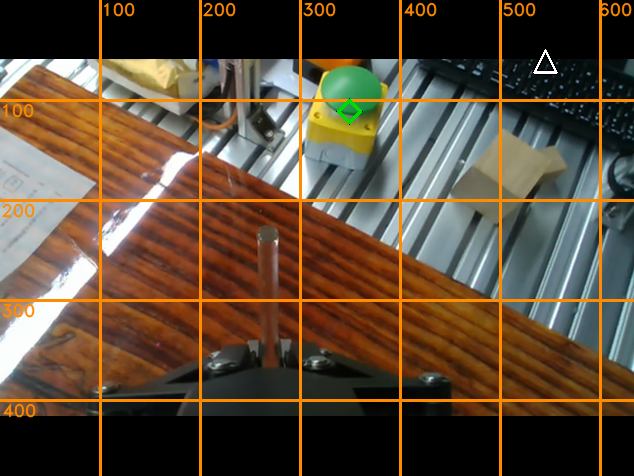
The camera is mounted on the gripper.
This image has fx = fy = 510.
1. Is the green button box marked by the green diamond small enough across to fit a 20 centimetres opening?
Yes.
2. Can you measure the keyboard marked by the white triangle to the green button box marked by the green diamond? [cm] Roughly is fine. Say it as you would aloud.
Thirty centimetres.
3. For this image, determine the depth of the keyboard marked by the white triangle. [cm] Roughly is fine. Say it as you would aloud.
Sixty-two centimetres.
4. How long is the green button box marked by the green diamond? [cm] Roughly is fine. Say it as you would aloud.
Ten centimetres.
